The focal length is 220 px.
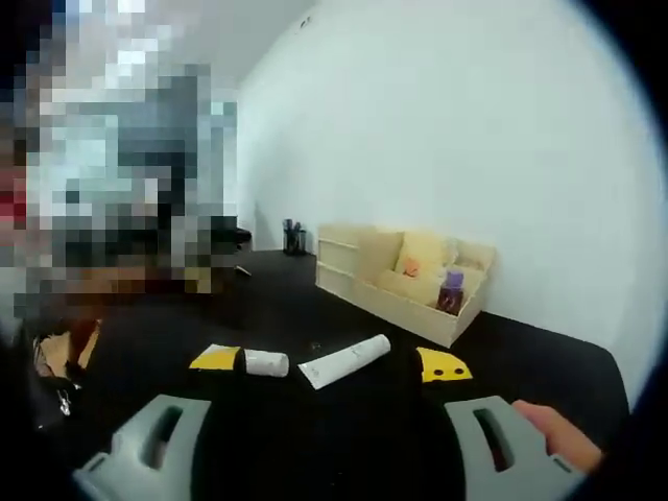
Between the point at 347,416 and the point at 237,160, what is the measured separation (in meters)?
2.134

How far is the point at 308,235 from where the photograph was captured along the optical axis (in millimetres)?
928

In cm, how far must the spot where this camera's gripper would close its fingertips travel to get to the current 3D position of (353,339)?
19.7

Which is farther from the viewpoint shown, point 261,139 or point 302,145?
point 261,139

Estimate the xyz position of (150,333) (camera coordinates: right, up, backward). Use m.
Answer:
(-0.272, -0.124, -0.229)

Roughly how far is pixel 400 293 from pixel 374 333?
125 millimetres

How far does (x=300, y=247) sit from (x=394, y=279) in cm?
53.0

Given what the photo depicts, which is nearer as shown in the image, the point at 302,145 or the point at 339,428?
the point at 339,428

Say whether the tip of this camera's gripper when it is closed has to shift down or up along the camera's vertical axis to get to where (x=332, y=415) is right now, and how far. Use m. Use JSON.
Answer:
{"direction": "down", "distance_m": 0.099}

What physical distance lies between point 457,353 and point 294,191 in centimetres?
92.3

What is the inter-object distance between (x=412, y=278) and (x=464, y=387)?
1.290 feet

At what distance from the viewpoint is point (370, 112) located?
60.9 centimetres

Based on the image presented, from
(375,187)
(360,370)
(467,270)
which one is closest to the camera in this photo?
(360,370)

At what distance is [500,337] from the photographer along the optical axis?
0.939ft

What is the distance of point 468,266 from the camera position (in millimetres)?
398

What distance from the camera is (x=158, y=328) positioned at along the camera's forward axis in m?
0.249

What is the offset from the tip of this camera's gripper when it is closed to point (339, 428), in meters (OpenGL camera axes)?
(-0.005, -0.102, -0.021)

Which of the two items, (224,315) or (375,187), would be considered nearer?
(224,315)

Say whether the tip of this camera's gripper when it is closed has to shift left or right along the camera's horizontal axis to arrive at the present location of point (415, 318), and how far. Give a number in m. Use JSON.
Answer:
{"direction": "right", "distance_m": 0.122}

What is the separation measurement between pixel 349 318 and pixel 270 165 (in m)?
1.107

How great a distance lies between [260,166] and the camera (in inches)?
52.54

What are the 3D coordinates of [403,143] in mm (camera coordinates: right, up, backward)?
(196, 295, -535)

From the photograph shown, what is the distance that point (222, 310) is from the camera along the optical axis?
1.162 ft

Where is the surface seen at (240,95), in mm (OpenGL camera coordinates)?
(-1028, 1740, -1867)

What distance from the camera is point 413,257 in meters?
0.455

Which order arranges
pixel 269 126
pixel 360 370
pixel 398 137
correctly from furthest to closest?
pixel 269 126 > pixel 398 137 > pixel 360 370

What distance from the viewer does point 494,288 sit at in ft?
1.260
